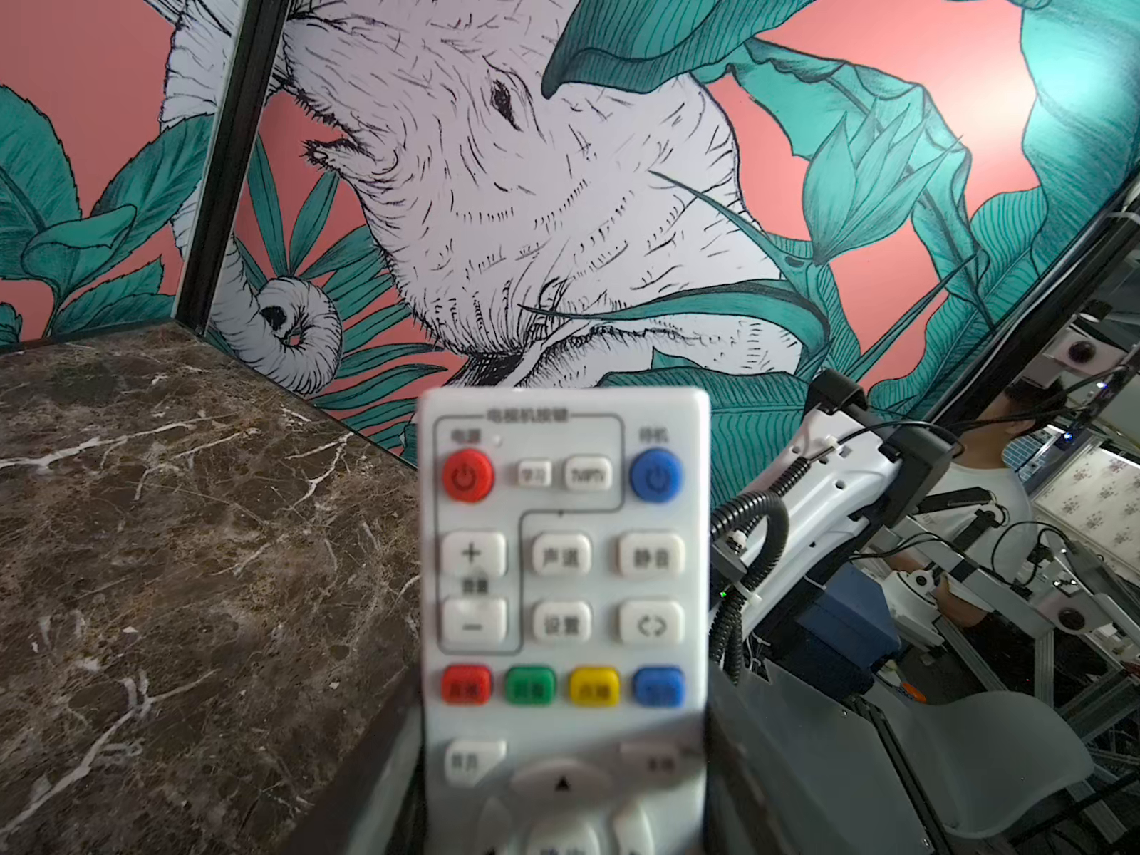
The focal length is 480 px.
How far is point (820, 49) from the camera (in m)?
0.542
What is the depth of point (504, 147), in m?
0.632
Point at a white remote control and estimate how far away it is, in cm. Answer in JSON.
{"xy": [564, 479], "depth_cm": 7.8}
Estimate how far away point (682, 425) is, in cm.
7.8
